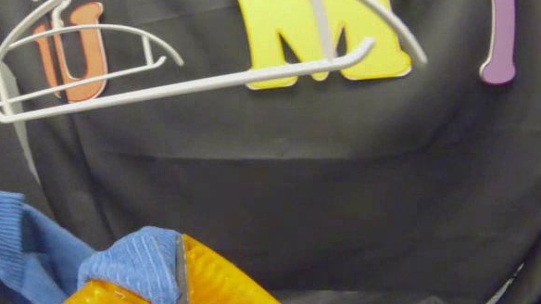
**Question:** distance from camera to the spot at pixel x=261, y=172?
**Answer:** 711 millimetres.

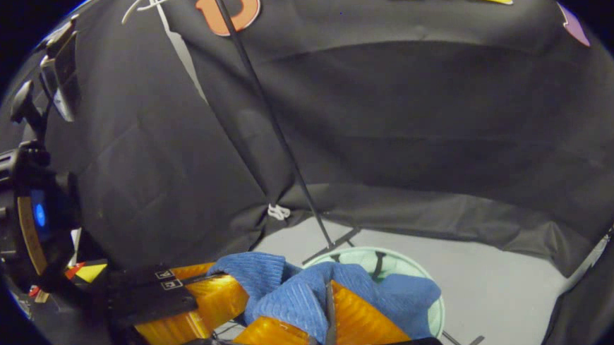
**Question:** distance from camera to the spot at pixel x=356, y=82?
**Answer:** 593 millimetres.

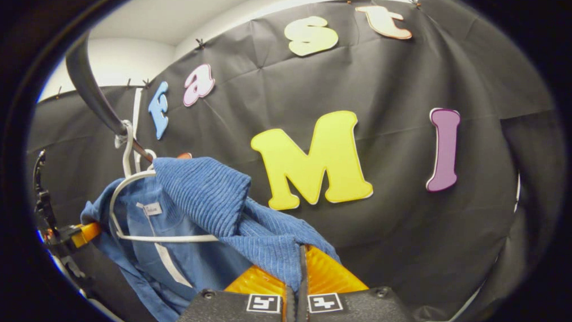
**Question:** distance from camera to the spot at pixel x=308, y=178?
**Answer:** 571 millimetres.

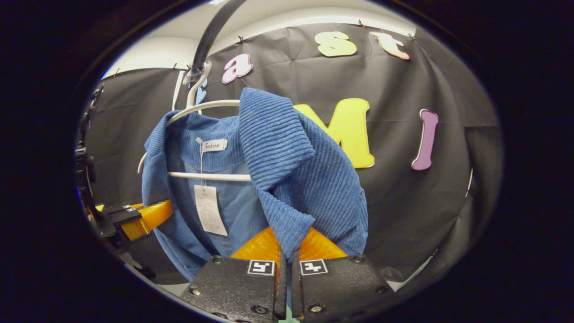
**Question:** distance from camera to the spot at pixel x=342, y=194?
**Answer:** 120 millimetres.

